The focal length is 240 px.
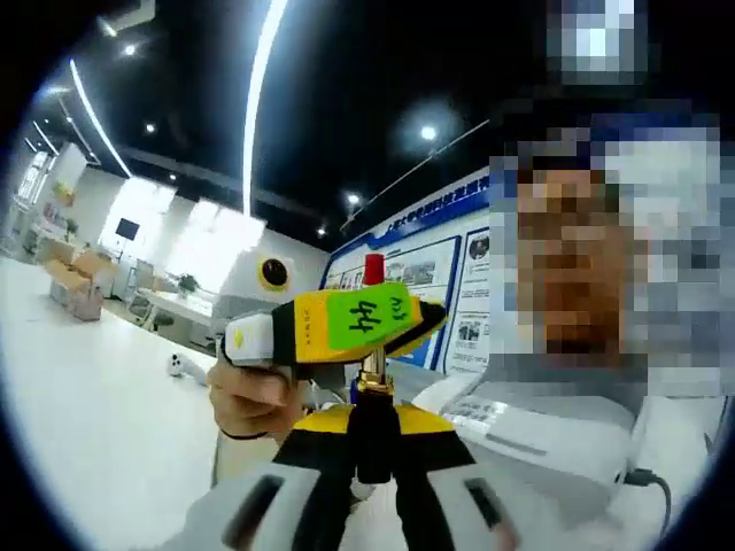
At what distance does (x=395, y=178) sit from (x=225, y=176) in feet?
9.39

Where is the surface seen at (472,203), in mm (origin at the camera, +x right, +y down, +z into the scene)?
(813, -706, 1770)

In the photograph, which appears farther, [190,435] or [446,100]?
[446,100]

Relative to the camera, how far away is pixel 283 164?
9.452 ft

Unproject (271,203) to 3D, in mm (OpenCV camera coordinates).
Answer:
(-1716, -1466, 3668)

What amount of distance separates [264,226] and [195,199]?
5.612 ft

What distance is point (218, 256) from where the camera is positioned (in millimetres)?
3892

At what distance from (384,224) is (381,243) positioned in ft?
1.25

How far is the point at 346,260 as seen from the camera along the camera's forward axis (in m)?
4.16

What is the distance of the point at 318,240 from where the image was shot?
483.5 centimetres

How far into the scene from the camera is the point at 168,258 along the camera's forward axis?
3324 millimetres

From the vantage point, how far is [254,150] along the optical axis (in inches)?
89.09

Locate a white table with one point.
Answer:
(93, 425)

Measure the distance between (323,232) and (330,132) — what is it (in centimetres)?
238.0

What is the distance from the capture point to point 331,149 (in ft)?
8.27

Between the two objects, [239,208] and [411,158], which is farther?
[239,208]

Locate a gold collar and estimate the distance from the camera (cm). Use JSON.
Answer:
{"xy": [371, 377], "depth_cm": 9.8}

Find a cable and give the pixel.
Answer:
(651, 478)

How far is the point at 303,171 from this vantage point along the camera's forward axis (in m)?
3.00

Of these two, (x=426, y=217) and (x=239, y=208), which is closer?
(x=426, y=217)
